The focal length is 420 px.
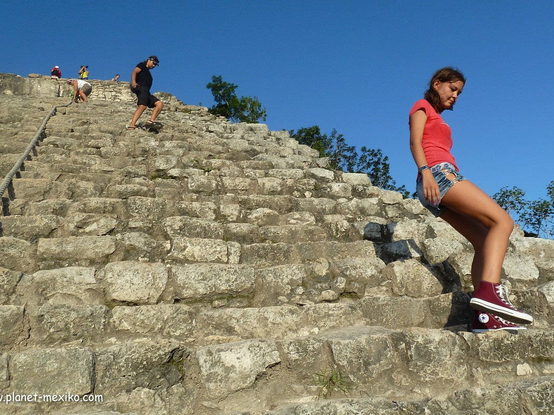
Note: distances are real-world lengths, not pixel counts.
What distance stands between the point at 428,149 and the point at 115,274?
2.12 m

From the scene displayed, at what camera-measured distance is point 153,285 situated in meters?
2.68

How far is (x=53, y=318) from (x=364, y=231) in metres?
2.66

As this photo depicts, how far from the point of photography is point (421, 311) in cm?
279

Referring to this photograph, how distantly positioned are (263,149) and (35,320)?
180 inches

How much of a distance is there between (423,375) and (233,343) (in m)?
1.05

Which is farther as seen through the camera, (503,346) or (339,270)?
(339,270)

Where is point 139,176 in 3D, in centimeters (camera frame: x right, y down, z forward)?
(-153, -35, 470)

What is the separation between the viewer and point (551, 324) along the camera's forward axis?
284 cm

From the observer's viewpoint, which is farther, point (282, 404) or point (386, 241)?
point (386, 241)

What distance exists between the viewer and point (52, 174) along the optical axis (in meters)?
4.32

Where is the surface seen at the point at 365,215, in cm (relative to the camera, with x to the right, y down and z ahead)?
(96, 8, 455)

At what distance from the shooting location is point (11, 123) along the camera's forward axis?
6.24 meters

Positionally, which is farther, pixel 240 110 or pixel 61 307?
pixel 240 110

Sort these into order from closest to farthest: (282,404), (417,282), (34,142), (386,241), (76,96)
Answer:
1. (282,404)
2. (417,282)
3. (386,241)
4. (34,142)
5. (76,96)

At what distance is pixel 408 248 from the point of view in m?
3.62

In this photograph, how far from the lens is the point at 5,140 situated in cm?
521

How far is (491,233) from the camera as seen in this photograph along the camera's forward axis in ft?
8.06

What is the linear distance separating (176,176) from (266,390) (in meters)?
3.21

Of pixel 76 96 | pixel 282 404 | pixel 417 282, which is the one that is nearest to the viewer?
pixel 282 404

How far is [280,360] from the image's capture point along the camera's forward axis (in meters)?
2.22

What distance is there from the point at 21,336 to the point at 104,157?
3.42 metres

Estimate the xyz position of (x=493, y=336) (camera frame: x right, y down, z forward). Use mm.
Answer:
(1255, 751, 2443)
